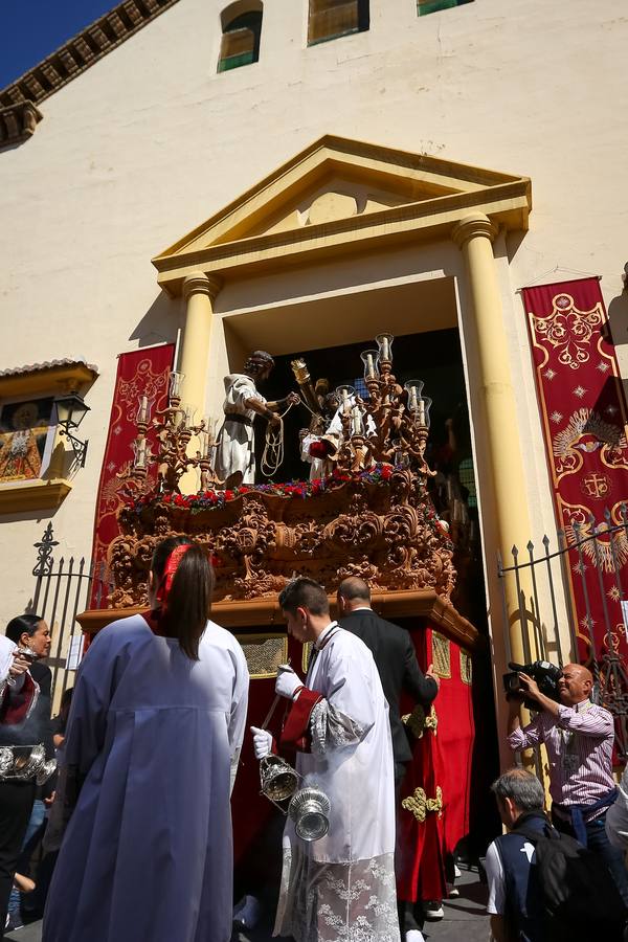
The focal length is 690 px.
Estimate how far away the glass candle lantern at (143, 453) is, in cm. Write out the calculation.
Edges: (143, 437), (141, 471)
Physical span ≈ 34.3 cm
Span in pixels = √((143 − 141)² + (471 − 437)²) = 34 px
Depth = focal length × physical span ÷ span in pixels = 690 × 34.3 ÷ 34 = 696.1 cm
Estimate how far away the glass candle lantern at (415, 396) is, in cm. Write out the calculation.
Edges: (414, 380), (411, 412)
Physical span ≈ 30.6 cm
Span in pixels = √((414 − 411)² + (412 − 380)²) = 32 px
Depth = focal length × physical span ÷ span in pixels = 690 × 30.6 ÷ 32 = 659.8 cm
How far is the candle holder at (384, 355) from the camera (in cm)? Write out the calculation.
Edges: (384, 333), (386, 372)
Physical span ≈ 35.0 cm
Span in pixels = √((386 − 384)² + (372 − 333)²) = 39 px
Depth = focal length × physical span ÷ span in pixels = 690 × 35.0 ÷ 39 = 619.2 cm
